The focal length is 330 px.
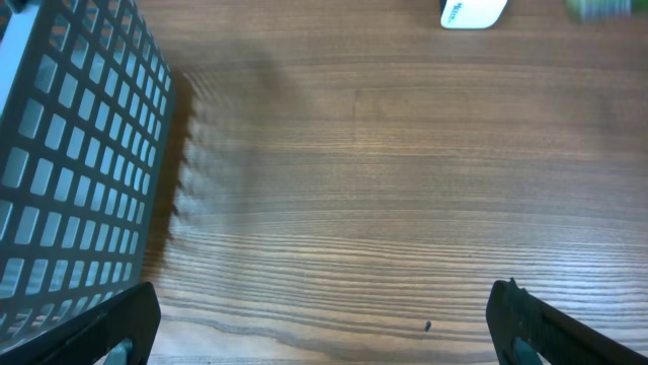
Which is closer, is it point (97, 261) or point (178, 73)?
point (97, 261)

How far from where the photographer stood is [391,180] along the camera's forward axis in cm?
45.8

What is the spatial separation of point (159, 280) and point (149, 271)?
1.9 centimetres

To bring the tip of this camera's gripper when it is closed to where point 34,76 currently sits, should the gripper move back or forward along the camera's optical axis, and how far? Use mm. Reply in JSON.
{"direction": "forward", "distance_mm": 130}

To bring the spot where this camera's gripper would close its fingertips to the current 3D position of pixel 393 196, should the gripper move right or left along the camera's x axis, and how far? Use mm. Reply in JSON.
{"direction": "right", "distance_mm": 95}

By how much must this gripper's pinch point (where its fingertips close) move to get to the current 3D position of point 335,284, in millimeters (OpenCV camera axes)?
(15, 96, 327)

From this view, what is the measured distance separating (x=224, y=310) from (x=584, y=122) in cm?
57.4

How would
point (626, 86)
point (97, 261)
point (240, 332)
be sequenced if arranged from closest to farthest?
point (97, 261) < point (240, 332) < point (626, 86)

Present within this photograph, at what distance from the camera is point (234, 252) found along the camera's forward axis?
43.4 cm

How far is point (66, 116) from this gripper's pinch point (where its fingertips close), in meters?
0.277

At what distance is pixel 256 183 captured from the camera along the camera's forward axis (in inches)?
18.09

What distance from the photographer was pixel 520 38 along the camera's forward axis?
520mm

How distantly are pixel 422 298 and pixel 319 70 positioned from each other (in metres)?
0.359

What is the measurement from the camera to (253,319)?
1.353 ft

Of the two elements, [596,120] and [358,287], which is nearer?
[358,287]

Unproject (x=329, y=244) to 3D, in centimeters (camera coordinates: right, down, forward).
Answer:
(0.6, 8.1, 43.6)

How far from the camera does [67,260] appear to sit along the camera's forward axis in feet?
0.899

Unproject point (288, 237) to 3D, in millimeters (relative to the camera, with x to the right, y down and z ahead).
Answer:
(-49, 72, 439)

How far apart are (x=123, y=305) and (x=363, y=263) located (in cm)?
37.2

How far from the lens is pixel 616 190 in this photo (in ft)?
1.486

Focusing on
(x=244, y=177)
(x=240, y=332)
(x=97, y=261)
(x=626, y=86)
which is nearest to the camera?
(x=97, y=261)

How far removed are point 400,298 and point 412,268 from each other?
0.042 meters

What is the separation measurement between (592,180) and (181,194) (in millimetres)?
575

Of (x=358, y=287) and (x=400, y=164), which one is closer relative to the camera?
(x=358, y=287)

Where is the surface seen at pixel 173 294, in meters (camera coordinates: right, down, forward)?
(-0.195, 0.143, 0.421)

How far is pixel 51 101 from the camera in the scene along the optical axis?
24.2 centimetres

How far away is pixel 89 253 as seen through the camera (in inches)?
11.97
